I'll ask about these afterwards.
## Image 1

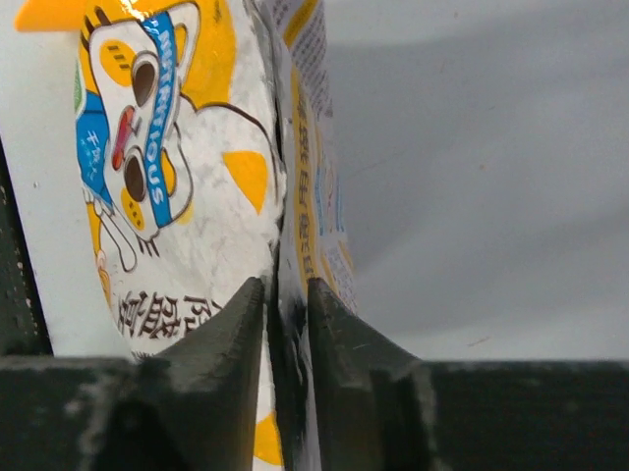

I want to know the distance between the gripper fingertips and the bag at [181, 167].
2.5 inches
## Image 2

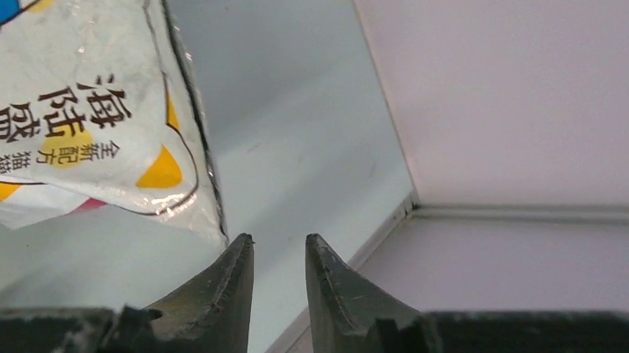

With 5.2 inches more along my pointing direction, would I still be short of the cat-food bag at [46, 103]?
no
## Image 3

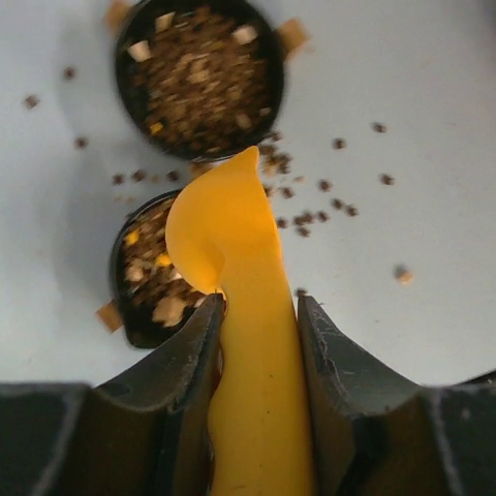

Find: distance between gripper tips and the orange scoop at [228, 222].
1.3 inches
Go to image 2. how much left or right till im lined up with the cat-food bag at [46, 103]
left 4.5 inches
